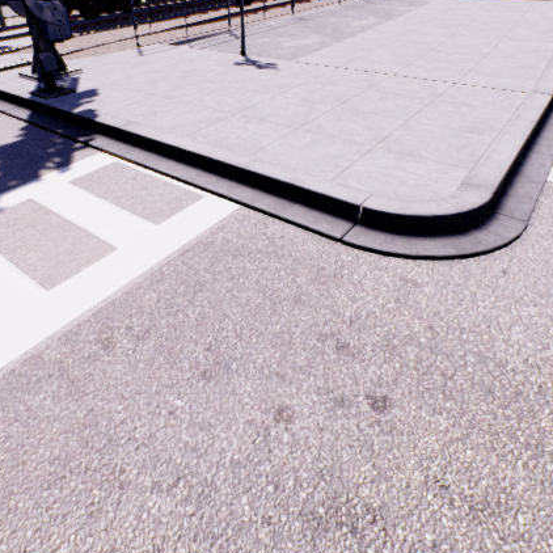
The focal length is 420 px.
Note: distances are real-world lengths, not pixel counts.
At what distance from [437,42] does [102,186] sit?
33.7ft

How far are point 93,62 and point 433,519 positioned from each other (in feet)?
38.1

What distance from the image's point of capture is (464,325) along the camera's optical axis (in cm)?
374

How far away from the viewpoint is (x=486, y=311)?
153 inches

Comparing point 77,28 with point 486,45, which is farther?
point 77,28

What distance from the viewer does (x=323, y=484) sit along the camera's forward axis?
2717 millimetres

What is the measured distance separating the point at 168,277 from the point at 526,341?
10.1 feet

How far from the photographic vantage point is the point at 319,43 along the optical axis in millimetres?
13099

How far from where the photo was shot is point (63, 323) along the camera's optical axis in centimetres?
355

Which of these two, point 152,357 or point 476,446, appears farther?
point 152,357

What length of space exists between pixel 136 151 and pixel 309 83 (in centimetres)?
413

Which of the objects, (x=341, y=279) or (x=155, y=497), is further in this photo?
(x=341, y=279)

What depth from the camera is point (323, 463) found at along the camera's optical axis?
2.81 meters

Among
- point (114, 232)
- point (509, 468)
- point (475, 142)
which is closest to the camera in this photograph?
point (509, 468)

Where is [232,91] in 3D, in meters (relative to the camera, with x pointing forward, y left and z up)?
(7.93, 0.89, 3.72)

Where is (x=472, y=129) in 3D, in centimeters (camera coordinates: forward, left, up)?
(641, -288, 223)

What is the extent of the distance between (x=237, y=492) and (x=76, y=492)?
3.17 feet

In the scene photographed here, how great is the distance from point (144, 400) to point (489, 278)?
3260 mm

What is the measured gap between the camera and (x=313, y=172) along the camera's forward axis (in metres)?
5.25

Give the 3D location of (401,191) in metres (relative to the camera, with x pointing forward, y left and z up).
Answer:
(4.90, -1.40, 0.99)

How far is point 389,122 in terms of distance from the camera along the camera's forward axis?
6606mm

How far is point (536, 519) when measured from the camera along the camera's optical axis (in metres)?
2.67

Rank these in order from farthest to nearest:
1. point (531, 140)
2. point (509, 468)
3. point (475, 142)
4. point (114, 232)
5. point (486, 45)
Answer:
point (486, 45)
point (531, 140)
point (475, 142)
point (114, 232)
point (509, 468)
